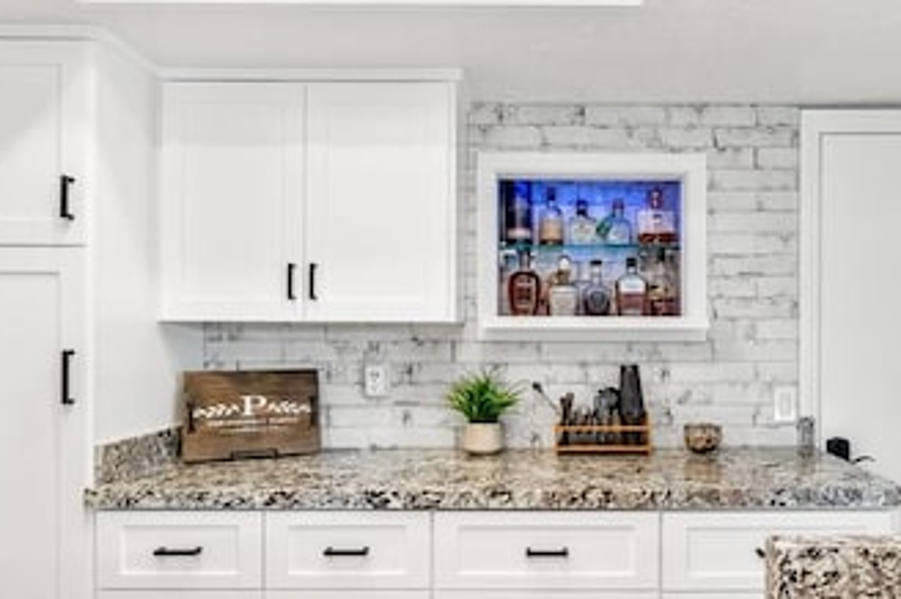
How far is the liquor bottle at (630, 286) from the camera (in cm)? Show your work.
Endpoints: (630, 256), (632, 316)
Actual size ≈ 20.8 cm
Size in the image = √((632 - 630)² + (316 - 256)²) = 60 px
Focal length ≈ 870 px
Depth = focal length × actual size / size in the image = 870 × 20.8 / 60 = 301.6 cm
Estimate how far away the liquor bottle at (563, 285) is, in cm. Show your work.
Endpoints: (562, 253), (564, 317)
Actual size ≈ 21.9 cm
Size in the image = √((564 - 562)² + (317 - 253)²) = 64 px
Depth = focal length × actual size / size in the image = 870 × 21.9 / 64 = 297.7 cm
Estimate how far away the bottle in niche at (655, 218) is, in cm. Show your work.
Endpoints: (657, 183), (657, 243)
Actual size ≈ 21.4 cm
Size in the image = 243 - 183 = 60 px
Depth = focal length × actual size / size in the image = 870 × 21.4 / 60 = 310.3 cm
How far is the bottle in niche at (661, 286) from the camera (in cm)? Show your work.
Endpoints: (659, 248), (660, 316)
Actual size ≈ 24.1 cm
Size in the image = √((660 - 659)² + (316 - 248)²) = 68 px
Depth = focal length × actual size / size in the image = 870 × 24.1 / 68 = 308.3 cm
